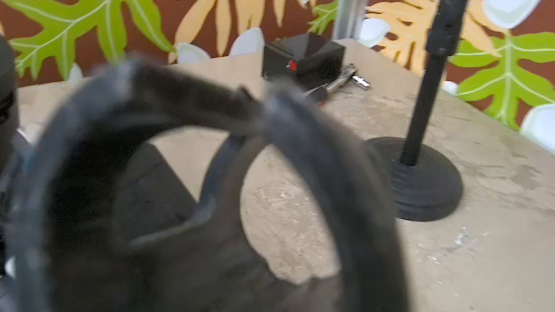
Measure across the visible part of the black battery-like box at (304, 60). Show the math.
Actual size ≈ 11.7 cm
Edges: (263, 49), (340, 70)
Size in pixels = √((340 − 263)² + (70 − 49)²) = 80 px
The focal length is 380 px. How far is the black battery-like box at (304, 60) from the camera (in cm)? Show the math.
Distance from the camera = focal length × actual size / size in pixels = 380 × 11.7 / 80 = 55.6 cm
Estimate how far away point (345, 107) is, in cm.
51.1
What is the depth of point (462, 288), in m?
0.299
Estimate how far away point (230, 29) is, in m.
0.655
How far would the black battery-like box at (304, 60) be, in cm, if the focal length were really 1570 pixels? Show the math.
Distance from the camera = focal length × actual size / size in pixels = 1570 × 11.7 / 80 = 229.6 cm
